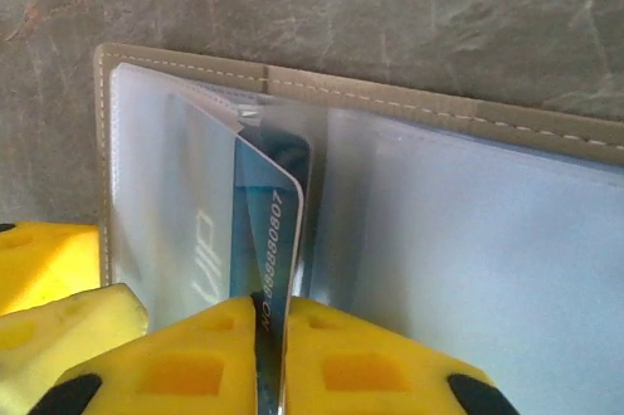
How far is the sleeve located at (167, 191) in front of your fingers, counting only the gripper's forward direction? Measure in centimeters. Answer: 3.7 cm
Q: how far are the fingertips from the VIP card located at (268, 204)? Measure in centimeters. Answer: 2.4 cm
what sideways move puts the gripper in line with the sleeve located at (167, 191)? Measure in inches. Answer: left 1.1 in
